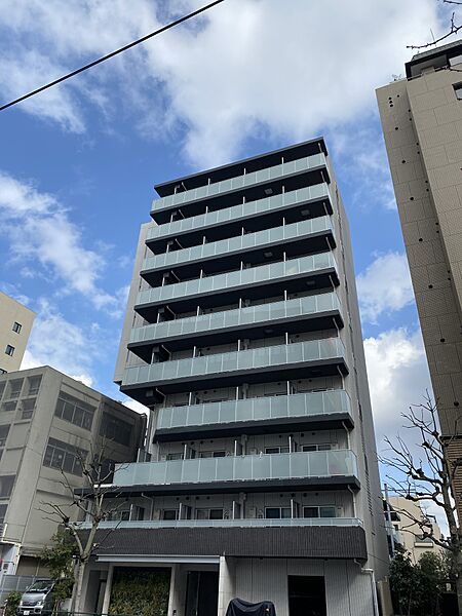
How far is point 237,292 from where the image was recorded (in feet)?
98.2

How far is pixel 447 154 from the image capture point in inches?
1030

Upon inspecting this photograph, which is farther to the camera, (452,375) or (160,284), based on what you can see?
(160,284)

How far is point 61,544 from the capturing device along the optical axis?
79.6ft

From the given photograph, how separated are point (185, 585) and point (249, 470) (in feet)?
20.1

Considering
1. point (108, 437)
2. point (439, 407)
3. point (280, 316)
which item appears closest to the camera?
point (439, 407)

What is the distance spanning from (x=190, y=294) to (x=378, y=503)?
1750cm

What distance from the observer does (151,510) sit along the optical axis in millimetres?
25812

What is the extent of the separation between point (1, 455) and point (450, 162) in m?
30.0

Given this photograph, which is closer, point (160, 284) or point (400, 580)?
point (400, 580)

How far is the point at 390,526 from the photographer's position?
151ft

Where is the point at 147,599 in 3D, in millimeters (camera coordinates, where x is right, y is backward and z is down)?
(-3823, -21875, 13297)

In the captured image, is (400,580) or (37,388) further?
(37,388)

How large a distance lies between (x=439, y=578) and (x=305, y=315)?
16503 millimetres

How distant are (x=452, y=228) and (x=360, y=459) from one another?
12.5 meters

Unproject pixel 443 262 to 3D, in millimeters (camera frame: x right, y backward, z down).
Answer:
(11353, -25641, -2446)

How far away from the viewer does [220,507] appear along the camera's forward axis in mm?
24500

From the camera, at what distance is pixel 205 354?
30156mm

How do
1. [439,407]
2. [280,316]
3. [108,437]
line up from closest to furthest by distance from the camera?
[439,407] < [280,316] < [108,437]

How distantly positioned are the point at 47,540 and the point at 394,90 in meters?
35.5

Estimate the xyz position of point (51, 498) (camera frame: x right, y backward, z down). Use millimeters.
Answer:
(-10388, -27766, 11043)

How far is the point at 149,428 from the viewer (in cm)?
2925

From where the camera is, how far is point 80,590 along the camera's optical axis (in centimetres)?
2138
